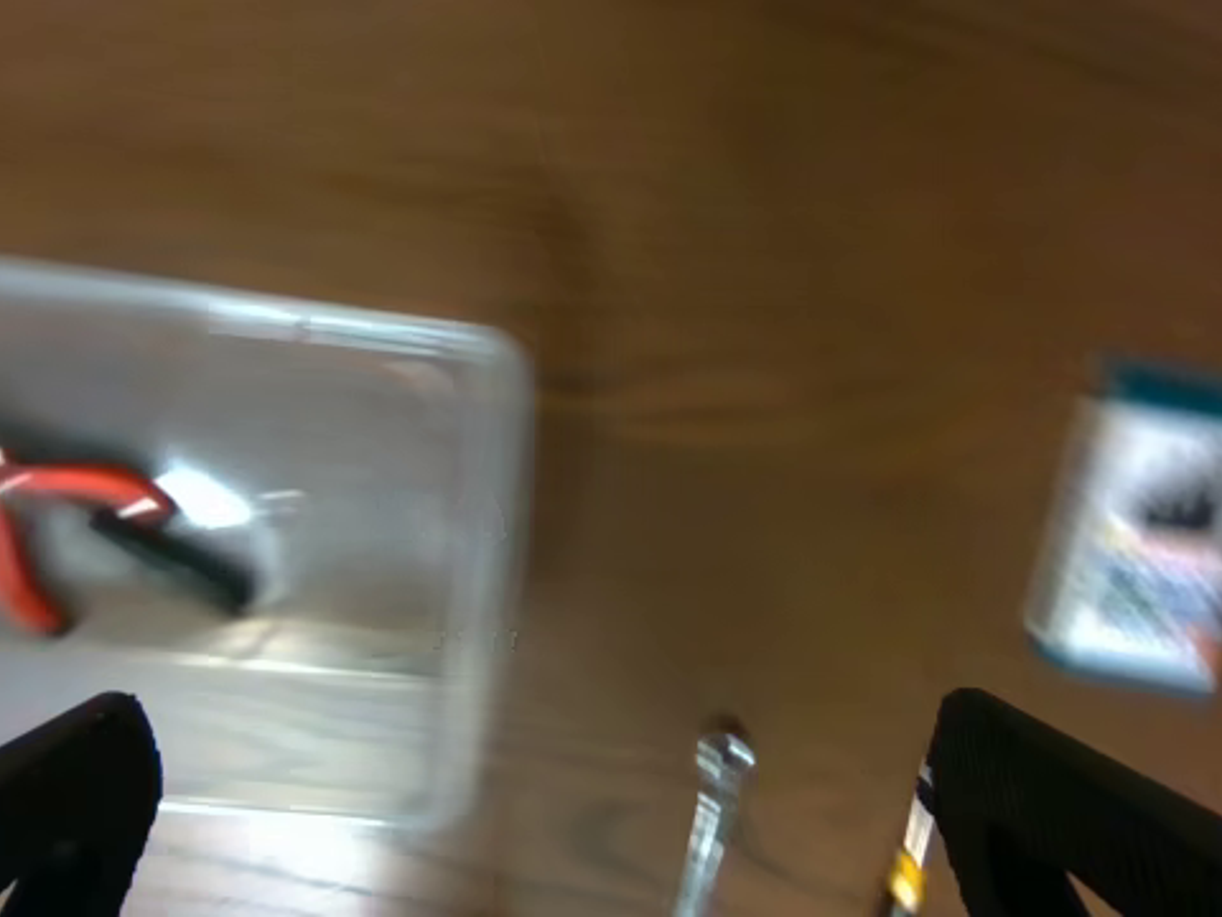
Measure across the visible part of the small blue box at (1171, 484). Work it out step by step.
True size ≈ 15.2 cm
Edge pixels: (1117, 679), (1203, 372)
Apparent size = √((1203 - 1117)² + (679 - 372)²) = 319 px
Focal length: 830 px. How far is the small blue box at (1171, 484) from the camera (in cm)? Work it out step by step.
Depth = focal length × true size / apparent size = 830 × 15.2 / 319 = 39.5 cm
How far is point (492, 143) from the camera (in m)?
0.362
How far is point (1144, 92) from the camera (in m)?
0.372
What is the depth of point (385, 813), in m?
0.404
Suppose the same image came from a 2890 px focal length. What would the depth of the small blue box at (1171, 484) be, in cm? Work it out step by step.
Depth = focal length × true size / apparent size = 2890 × 15.2 / 319 = 137.7 cm
